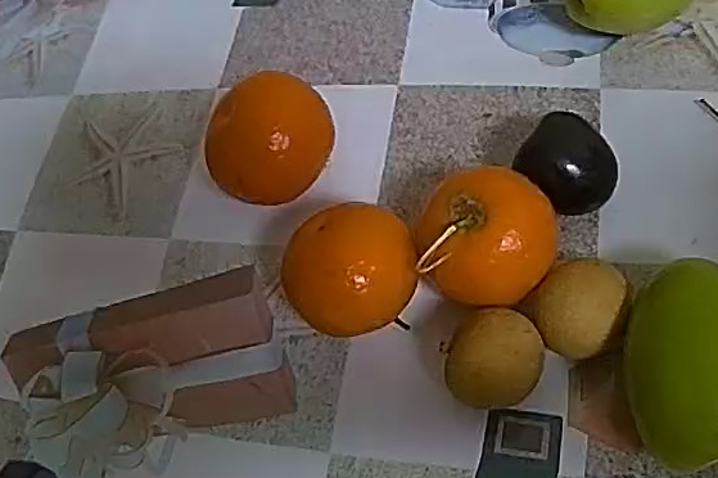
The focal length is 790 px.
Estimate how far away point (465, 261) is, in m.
0.191
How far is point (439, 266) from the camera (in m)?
0.193
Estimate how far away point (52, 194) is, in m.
0.266
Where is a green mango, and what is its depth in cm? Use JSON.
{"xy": [698, 355], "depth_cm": 16.4}
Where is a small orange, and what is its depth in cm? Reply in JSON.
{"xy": [270, 135], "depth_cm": 21.8}
